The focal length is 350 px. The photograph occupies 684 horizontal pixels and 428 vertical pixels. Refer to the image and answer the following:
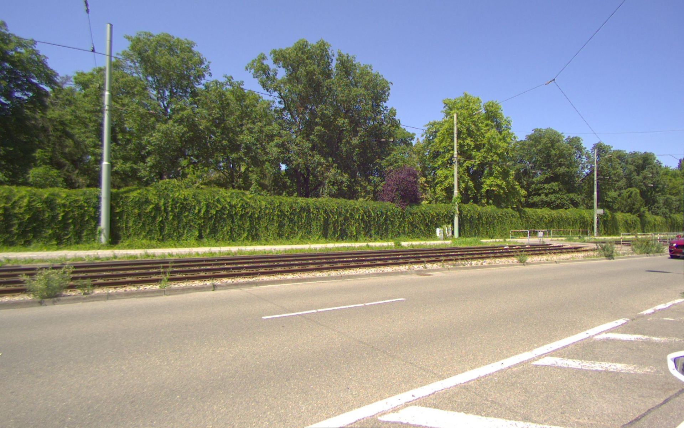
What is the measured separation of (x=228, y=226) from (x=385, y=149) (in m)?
18.9

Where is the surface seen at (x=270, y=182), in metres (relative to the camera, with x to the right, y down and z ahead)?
(-10.17, -4.50, 48.04)

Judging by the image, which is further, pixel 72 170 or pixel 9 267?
pixel 72 170

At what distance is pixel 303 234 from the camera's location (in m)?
22.7

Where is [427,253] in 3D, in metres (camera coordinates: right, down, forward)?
(3.84, 1.65, 16.20)

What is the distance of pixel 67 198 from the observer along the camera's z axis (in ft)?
53.4

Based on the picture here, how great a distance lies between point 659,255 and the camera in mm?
16380

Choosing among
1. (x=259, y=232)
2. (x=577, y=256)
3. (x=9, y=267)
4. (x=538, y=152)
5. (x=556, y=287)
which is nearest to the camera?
(x=556, y=287)

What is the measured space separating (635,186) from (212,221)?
7155 centimetres

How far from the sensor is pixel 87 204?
16.7 metres

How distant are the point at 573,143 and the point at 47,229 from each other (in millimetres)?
53906

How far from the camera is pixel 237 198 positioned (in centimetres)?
2043

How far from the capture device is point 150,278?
8815 mm

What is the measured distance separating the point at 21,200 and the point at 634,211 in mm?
68561

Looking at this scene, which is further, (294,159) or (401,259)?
(294,159)

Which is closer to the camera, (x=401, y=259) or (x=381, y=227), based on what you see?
(x=401, y=259)

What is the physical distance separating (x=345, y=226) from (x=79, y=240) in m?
14.9

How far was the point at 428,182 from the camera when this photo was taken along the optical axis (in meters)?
48.9

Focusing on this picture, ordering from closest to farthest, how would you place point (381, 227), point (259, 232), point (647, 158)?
point (259, 232), point (381, 227), point (647, 158)

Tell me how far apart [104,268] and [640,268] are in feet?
56.3

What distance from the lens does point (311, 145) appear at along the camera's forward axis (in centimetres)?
3515

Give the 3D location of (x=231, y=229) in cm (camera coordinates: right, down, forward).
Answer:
(-655, 70, 2030)

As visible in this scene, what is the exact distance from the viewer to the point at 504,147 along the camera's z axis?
3547 cm
